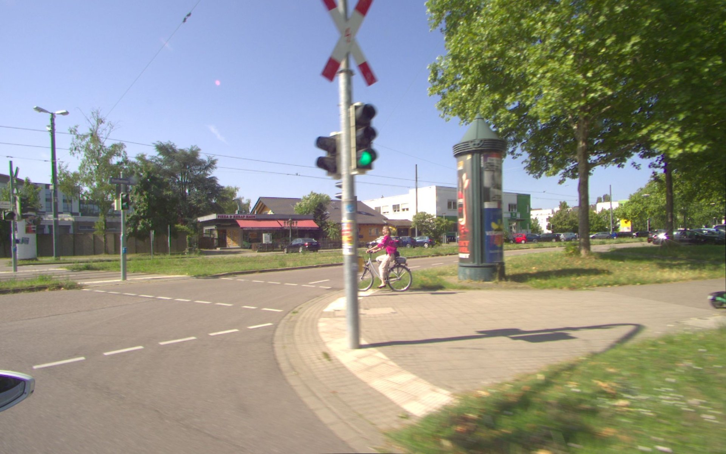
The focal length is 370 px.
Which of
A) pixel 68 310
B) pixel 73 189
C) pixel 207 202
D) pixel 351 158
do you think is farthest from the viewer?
pixel 207 202

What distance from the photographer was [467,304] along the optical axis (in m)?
8.59

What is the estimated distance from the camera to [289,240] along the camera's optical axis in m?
46.9

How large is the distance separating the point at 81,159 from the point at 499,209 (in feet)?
129

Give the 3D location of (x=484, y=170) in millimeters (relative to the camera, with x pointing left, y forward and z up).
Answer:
(-3815, 11713, 1935)

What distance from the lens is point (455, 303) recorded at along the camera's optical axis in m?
8.66

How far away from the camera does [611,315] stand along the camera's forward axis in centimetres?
712

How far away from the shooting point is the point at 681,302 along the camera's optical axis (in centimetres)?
841

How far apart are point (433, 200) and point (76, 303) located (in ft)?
190

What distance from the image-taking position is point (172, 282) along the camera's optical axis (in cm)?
1246

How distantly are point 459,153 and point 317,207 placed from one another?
37.2 meters

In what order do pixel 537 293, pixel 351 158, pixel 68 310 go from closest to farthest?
pixel 351 158
pixel 68 310
pixel 537 293

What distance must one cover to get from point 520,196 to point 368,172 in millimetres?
79864

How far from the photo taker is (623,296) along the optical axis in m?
9.55

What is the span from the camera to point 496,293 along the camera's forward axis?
10.3 m

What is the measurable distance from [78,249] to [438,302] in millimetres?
44690

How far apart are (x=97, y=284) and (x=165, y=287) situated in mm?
2484

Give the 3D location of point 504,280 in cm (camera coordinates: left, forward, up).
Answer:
(-450, 1180, -141)

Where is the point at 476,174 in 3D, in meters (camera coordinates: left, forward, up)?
(-3.60, 11.82, 1.82)

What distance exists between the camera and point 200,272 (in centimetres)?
1462

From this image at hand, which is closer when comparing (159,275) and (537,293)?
(537,293)

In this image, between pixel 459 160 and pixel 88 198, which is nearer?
pixel 459 160

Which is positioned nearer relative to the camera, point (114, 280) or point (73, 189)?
point (114, 280)
